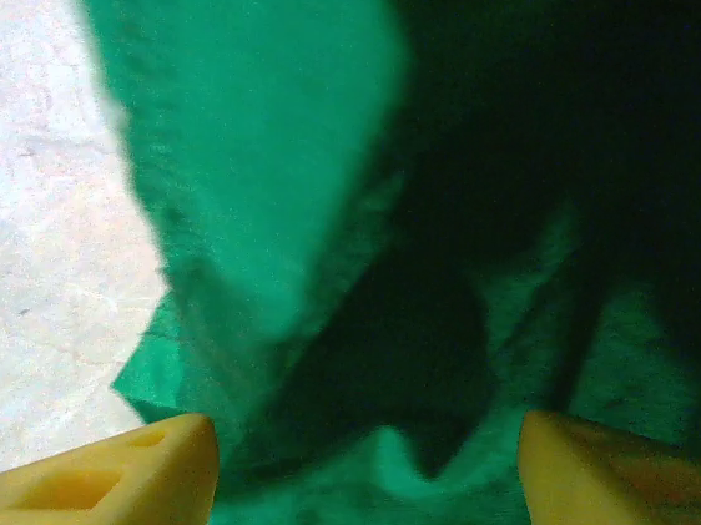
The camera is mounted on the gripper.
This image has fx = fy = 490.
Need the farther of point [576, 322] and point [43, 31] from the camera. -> point [43, 31]
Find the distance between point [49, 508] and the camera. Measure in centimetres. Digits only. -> 7
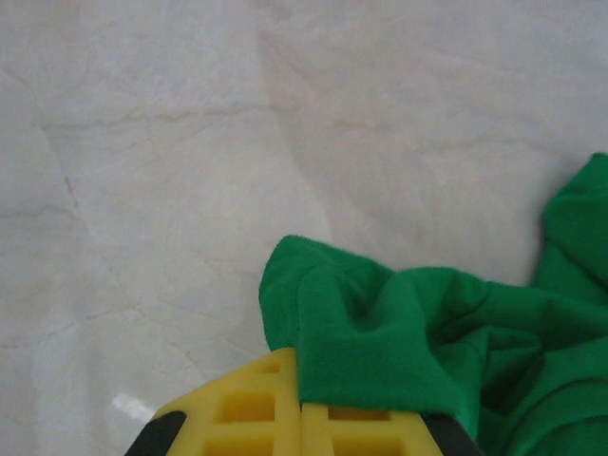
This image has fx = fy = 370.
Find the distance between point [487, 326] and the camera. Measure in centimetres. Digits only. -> 19
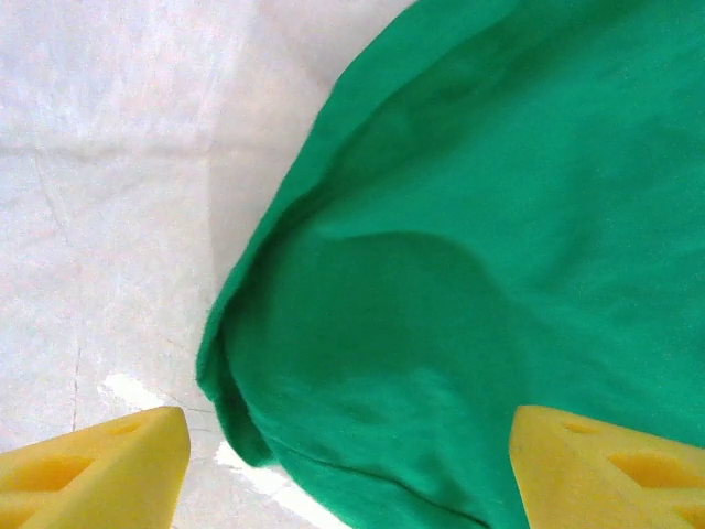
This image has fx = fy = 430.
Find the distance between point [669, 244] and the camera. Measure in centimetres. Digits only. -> 15
